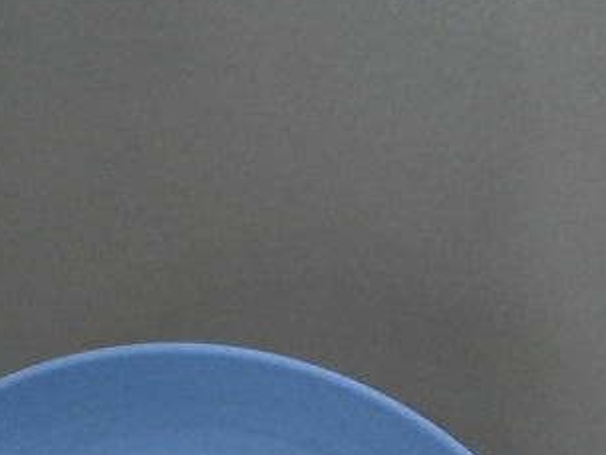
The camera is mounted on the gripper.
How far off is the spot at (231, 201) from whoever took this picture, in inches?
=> 10.4
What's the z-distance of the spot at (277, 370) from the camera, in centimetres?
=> 22.9
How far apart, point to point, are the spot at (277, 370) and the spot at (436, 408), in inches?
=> 1.9
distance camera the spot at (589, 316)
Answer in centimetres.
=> 24.8
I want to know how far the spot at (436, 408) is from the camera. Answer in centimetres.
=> 24.7
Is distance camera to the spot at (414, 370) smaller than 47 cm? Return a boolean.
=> true
